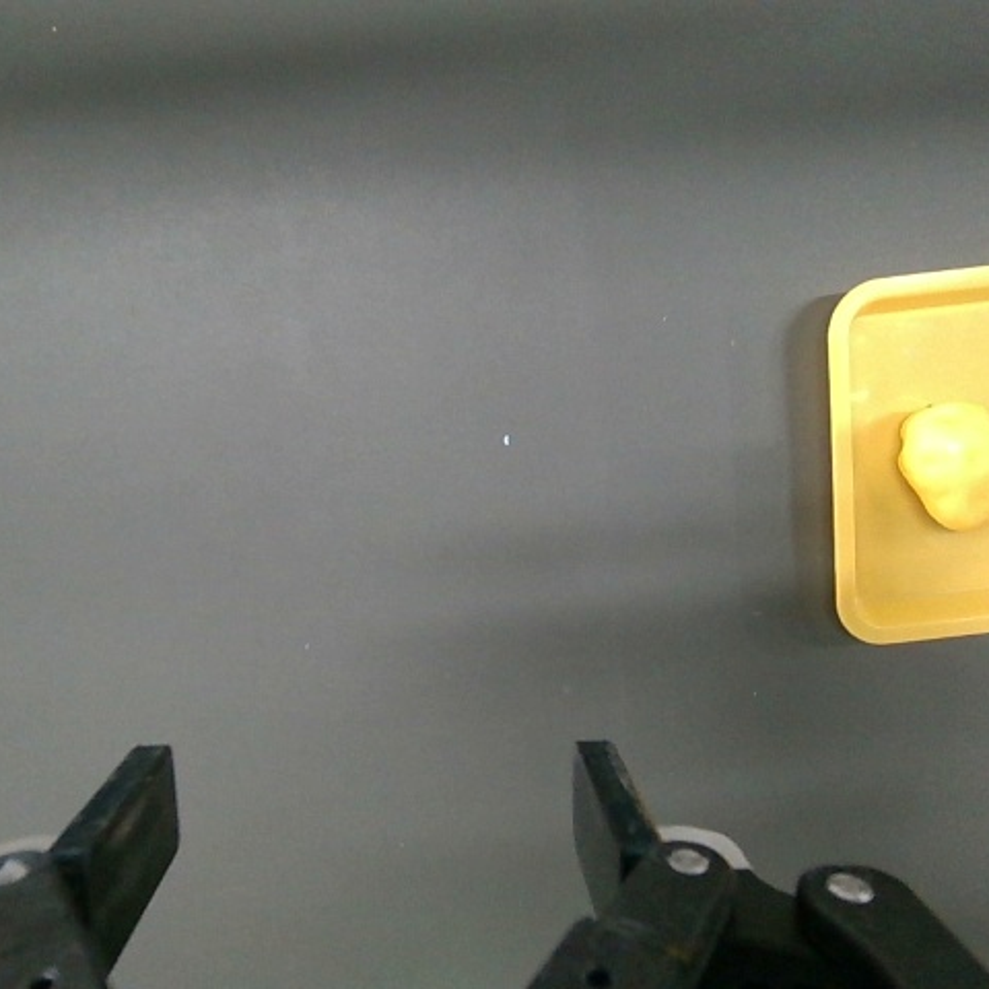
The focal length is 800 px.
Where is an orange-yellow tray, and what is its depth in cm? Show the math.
Pixel: (977, 334)
Endpoints: (952, 269), (962, 634)
Apparent size = sqrt((962 - 952)**2 + (634 - 269)**2) = 365 px
Physical size ~ 26.5 cm
Depth = focal length * physical size / apparent size = 800 * 26.5 / 365 = 58.1 cm
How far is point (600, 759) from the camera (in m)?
0.14
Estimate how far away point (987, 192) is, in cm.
56.4
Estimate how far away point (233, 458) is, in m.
0.59
